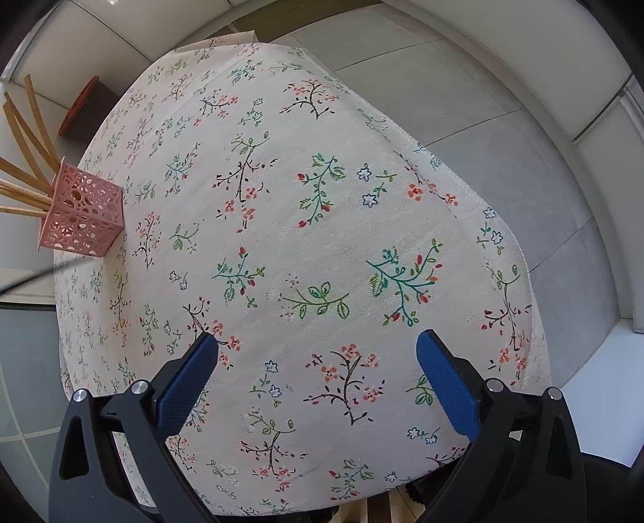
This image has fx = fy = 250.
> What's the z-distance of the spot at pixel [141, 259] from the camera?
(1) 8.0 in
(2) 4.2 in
(1) 8.0 in
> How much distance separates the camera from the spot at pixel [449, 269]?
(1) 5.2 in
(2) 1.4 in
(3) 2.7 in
(1) 5.2 in
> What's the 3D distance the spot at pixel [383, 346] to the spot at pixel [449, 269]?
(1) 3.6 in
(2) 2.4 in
(2) 2.4 in
